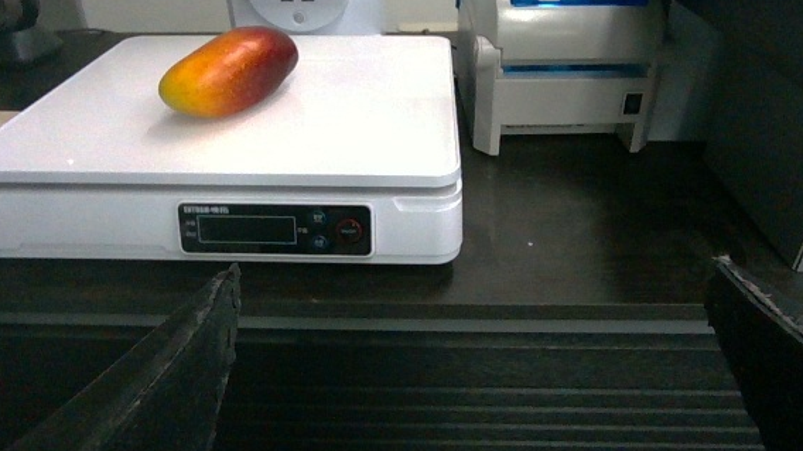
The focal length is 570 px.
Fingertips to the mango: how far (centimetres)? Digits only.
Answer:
36.7
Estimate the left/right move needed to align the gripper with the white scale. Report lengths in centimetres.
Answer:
left by 6.6
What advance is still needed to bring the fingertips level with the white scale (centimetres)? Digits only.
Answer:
23.7
